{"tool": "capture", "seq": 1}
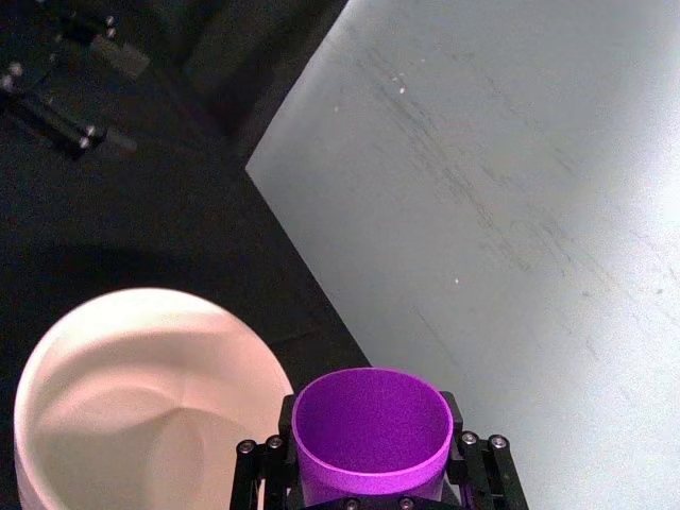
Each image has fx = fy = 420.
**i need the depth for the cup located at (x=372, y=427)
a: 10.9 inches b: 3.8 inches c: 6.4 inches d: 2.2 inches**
c: 6.4 inches

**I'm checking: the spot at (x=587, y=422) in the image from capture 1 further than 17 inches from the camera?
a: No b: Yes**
b: Yes

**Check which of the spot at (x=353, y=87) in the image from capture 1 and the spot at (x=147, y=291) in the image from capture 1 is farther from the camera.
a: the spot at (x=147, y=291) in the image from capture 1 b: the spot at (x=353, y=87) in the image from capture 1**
b: the spot at (x=353, y=87) in the image from capture 1

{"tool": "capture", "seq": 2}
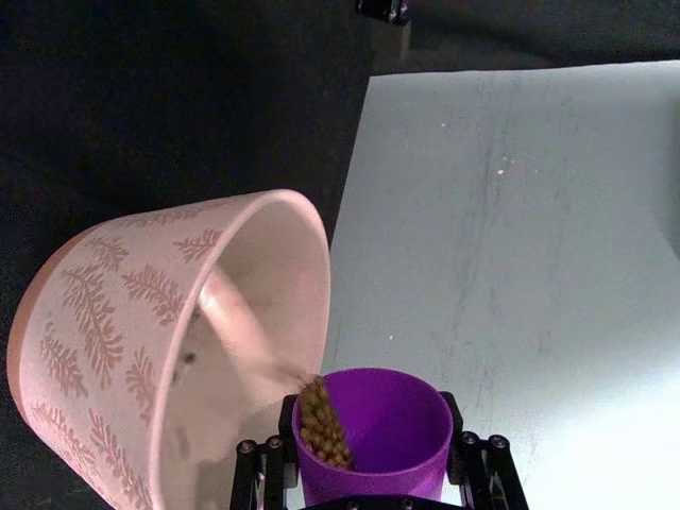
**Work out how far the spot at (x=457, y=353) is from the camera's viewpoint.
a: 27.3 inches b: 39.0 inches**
a: 27.3 inches

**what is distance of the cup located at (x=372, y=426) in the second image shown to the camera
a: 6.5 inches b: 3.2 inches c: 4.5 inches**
a: 6.5 inches

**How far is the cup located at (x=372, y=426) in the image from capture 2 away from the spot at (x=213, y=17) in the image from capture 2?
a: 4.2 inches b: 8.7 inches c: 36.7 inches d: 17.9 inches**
b: 8.7 inches

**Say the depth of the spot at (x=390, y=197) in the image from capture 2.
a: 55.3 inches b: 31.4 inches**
b: 31.4 inches

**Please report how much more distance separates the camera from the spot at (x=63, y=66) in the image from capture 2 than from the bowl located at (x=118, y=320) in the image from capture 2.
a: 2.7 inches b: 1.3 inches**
b: 1.3 inches

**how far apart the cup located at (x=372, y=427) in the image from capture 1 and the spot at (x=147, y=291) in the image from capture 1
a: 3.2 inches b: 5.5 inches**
b: 5.5 inches

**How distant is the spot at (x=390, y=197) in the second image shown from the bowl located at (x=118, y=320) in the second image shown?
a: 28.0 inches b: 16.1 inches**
a: 28.0 inches

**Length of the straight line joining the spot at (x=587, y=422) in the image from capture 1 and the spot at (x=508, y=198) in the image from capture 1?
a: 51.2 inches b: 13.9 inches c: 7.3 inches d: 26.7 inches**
b: 13.9 inches

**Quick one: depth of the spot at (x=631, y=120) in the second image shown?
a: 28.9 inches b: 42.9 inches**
a: 28.9 inches

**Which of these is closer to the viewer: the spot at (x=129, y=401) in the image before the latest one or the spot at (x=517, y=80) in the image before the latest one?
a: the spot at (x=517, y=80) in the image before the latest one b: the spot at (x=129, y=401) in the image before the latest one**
b: the spot at (x=129, y=401) in the image before the latest one

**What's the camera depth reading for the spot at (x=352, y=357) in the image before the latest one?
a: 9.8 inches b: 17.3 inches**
b: 17.3 inches

